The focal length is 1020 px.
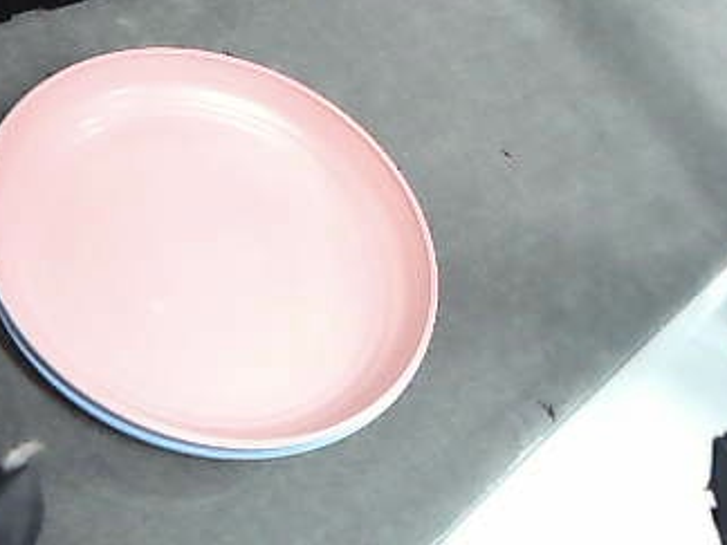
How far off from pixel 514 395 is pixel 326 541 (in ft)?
0.414

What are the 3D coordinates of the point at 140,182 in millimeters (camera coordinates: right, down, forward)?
(-102, -41, 465)

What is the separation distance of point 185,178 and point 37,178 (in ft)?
0.227

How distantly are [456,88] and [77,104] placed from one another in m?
0.236

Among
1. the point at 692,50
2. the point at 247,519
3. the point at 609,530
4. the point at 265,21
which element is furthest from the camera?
the point at 692,50

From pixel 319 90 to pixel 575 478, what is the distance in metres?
0.244

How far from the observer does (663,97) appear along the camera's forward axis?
672 mm

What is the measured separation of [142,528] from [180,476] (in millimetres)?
26

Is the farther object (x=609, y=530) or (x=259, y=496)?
(x=609, y=530)

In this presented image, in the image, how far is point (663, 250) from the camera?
590mm

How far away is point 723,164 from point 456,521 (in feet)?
1.108

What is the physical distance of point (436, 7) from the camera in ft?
2.078

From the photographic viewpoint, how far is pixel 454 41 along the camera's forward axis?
62.1cm

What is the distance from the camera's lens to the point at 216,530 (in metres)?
0.402

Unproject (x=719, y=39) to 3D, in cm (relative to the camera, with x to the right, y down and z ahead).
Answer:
(26.1, -17.1, 73.9)

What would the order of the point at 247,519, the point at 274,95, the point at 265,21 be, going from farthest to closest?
the point at 265,21 > the point at 274,95 > the point at 247,519

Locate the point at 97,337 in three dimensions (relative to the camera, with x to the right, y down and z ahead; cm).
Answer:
(-10.8, 2.6, 41.6)

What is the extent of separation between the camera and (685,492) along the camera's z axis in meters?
0.502

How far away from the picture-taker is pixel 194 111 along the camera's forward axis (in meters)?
0.493

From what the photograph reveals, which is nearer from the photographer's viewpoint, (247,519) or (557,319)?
(247,519)

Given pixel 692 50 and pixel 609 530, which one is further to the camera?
pixel 692 50

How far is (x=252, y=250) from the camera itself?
0.470m

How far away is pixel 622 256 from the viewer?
57.4 cm
